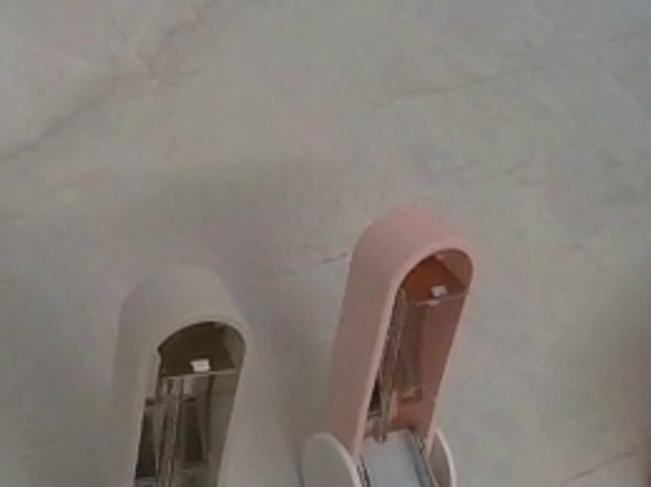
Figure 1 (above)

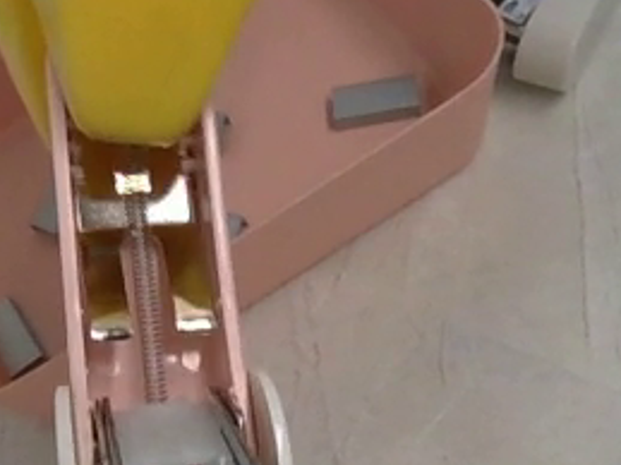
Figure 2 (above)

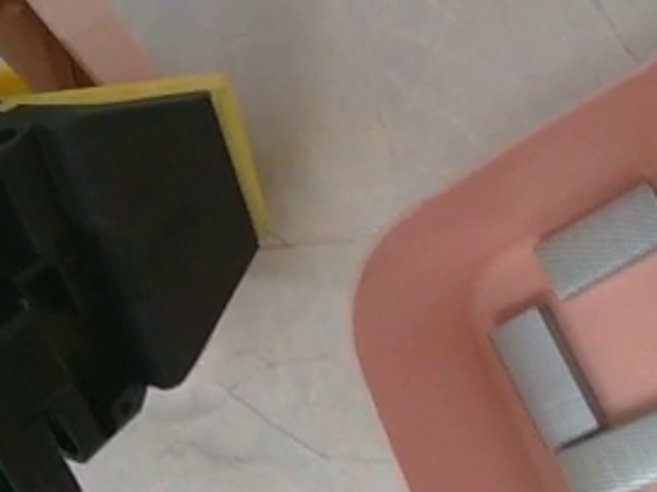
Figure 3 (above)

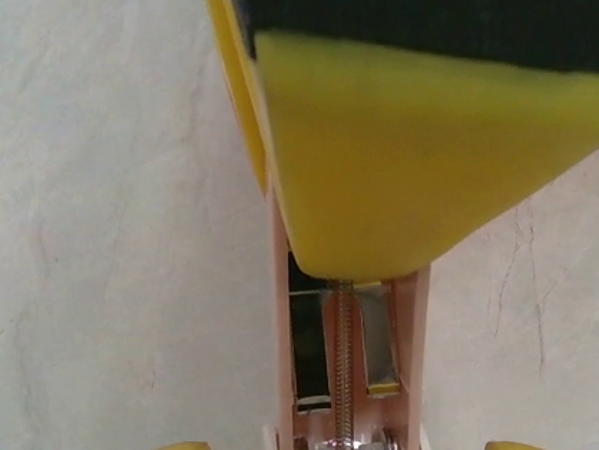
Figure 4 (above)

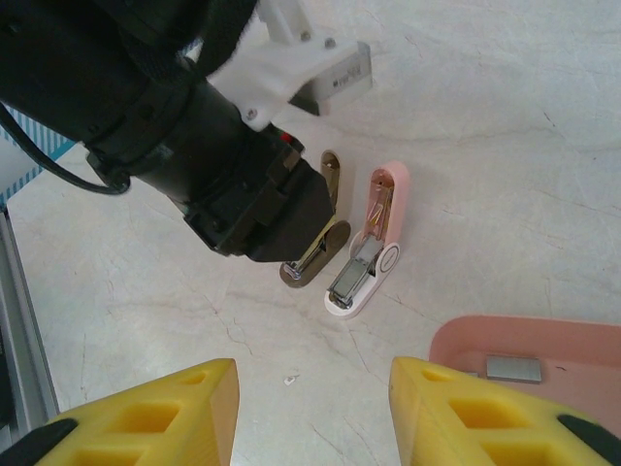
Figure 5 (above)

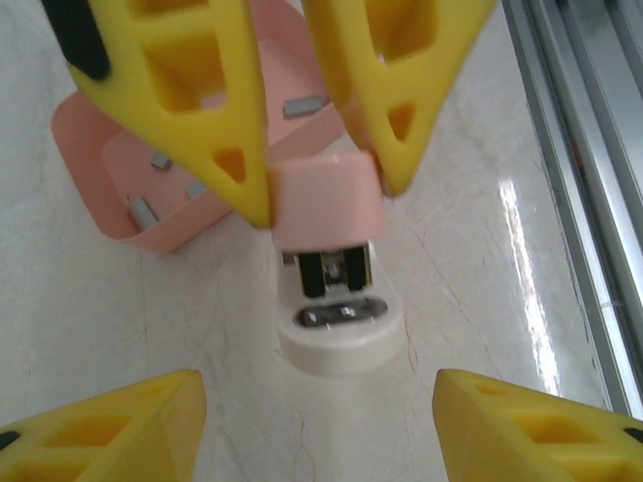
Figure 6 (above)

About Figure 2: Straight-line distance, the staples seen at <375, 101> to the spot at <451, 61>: 0.026 m.
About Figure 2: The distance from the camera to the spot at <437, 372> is 0.261 m.
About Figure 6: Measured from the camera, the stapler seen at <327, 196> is 0.065 m away.
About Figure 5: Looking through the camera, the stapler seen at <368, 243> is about 0.273 m away.
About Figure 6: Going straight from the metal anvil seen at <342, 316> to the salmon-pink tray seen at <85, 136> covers 0.290 m.
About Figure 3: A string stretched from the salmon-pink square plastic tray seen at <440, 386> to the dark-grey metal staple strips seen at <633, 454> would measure 0.040 m.
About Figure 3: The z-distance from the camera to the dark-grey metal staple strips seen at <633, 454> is 0.181 m.
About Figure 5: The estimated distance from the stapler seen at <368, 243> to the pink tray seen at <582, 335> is 0.134 m.
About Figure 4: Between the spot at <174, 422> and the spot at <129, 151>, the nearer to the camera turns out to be the spot at <174, 422>.
